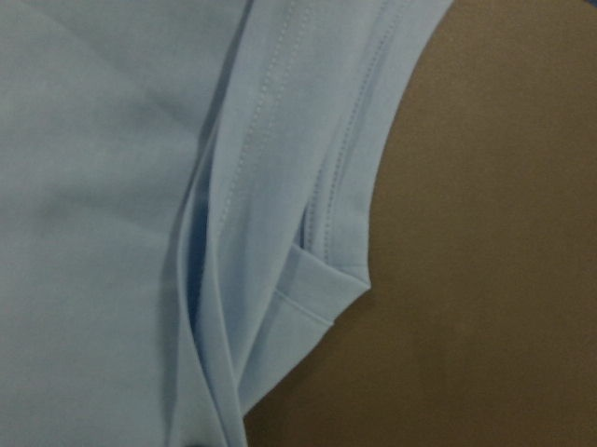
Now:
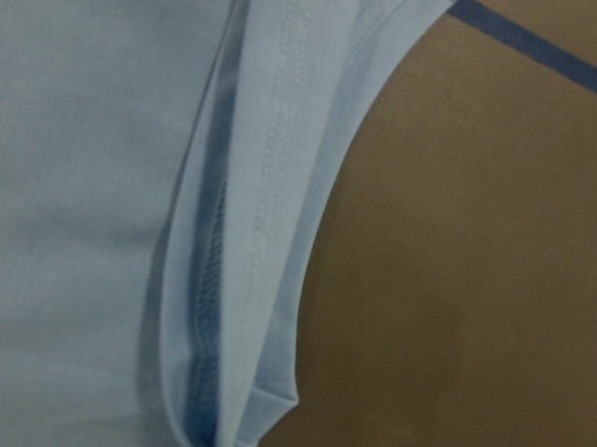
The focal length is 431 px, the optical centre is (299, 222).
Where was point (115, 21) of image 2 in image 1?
out of view
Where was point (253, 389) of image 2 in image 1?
[329, 268]
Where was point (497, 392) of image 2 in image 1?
[546, 295]
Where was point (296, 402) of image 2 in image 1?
[368, 287]
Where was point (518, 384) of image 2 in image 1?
[565, 289]
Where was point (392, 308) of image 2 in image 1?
[452, 211]
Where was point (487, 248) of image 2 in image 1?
[535, 163]
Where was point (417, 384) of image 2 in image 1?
[474, 281]
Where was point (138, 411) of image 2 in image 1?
[232, 281]
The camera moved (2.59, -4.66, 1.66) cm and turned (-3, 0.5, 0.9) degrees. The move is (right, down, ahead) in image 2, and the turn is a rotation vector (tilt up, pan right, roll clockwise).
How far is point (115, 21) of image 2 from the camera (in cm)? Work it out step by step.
Match in image 1: out of view, so can't triangulate
Depth ≈ 13.6 cm
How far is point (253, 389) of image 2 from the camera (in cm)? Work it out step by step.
Match in image 1: (329, 268)
Lens distortion: small
With the camera's turn undone = (329, 268) rotated by (3, -0.5, -0.9) degrees = (326, 245)
Parallax in y = 245 - 389 = -144 px
Pixels from centre = 245 - 222 = 23 px
Depth = (focal length × move down - pixels from centre × move ahead) / parallax = (431 × (-4.66) - 23 × 1.66) / (-144) = (-2008.46 - 38.18) / (-144) = -2046.64 / (-144) = 14.2 cm
